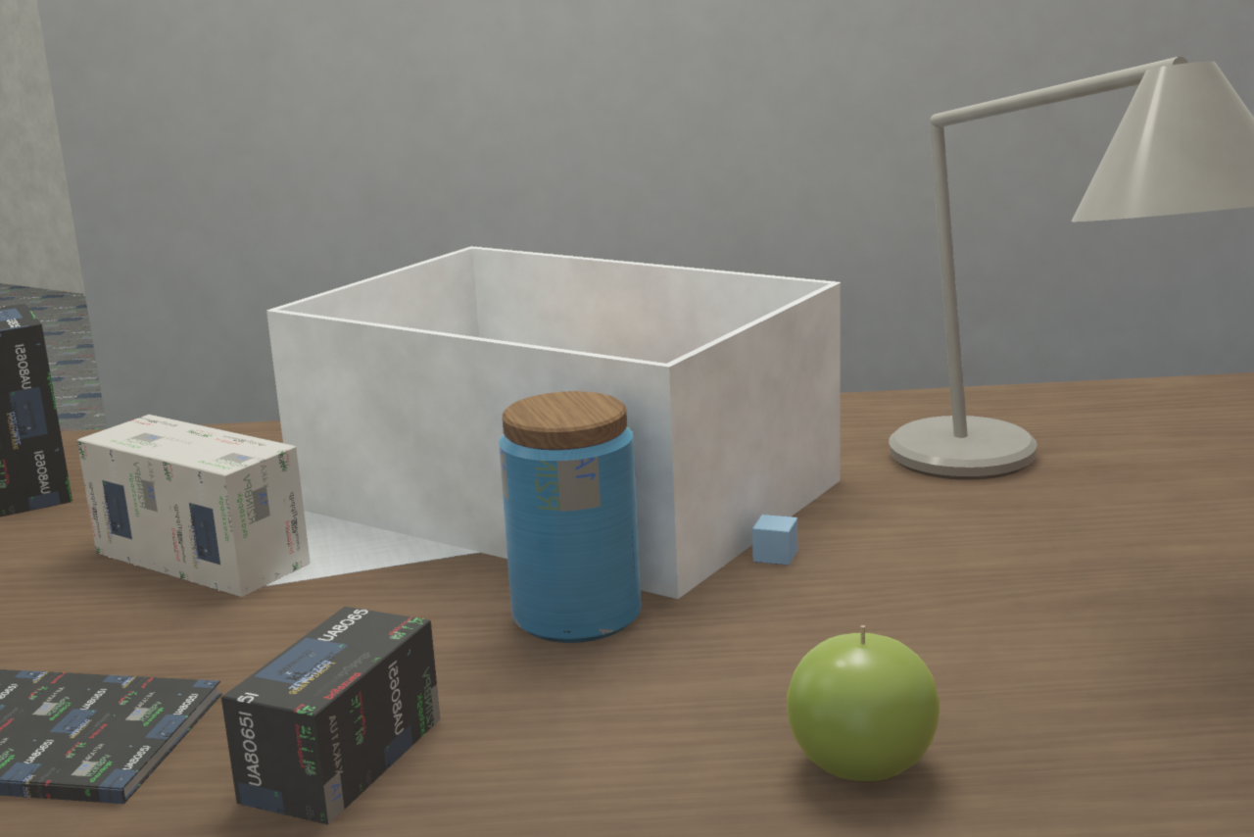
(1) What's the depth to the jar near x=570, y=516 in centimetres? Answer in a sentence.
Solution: From where the picture was taken, the jar near x=570, y=516 is about 96.1 cm away.
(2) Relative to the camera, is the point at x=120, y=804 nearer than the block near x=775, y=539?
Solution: yes
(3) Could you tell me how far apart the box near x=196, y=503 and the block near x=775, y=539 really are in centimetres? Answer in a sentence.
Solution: A straight line from the box near x=196, y=503 to the block near x=775, y=539 would be 42.1 cm long.
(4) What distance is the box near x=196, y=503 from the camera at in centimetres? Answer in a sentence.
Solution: The box near x=196, y=503 lies at roughly 108.5 cm from the camera.
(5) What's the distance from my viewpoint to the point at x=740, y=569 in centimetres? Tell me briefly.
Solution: The depth of the point at x=740, y=569 is 109.4 cm.
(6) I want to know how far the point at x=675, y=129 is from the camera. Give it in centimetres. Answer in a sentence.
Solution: Looking through the camera, the point at x=675, y=129 is about 164.5 cm away.
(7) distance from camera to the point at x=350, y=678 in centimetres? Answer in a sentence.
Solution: From where the picture was taken, the point at x=350, y=678 is about 81.9 cm away.
